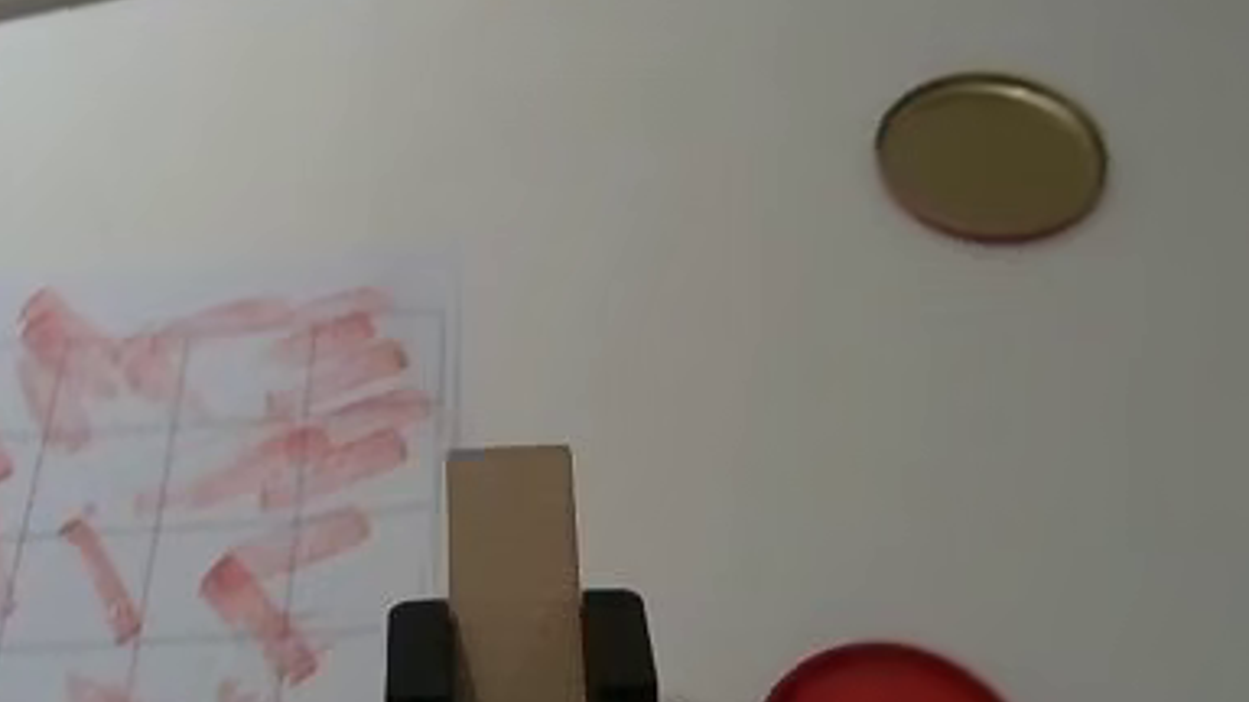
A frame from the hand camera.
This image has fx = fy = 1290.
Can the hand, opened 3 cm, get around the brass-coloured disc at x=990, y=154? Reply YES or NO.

NO

